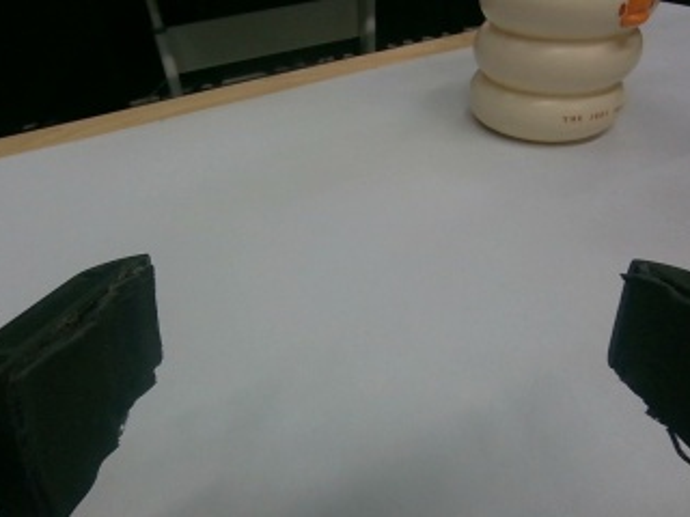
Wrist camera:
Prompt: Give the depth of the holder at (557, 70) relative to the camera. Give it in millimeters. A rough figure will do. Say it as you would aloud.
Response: two hundred seventy-six millimetres

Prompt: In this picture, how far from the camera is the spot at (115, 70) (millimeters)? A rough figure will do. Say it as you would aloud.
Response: one thousand five hundred thirty-three millimetres

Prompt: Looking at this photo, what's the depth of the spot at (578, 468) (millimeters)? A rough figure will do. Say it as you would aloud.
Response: one hundred fifty millimetres

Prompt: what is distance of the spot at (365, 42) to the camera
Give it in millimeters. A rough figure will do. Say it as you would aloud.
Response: one thousand seven hundred ninety-five millimetres

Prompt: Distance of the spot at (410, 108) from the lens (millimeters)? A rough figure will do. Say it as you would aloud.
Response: three hundred sixty-six millimetres

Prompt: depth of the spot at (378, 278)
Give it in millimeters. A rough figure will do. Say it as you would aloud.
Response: two hundred twenty-one millimetres

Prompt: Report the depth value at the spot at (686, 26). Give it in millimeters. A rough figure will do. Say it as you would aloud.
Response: four hundred eighty-two millimetres

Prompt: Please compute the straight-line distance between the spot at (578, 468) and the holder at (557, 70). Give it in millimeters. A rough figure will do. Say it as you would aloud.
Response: two hundred twenty-five millimetres

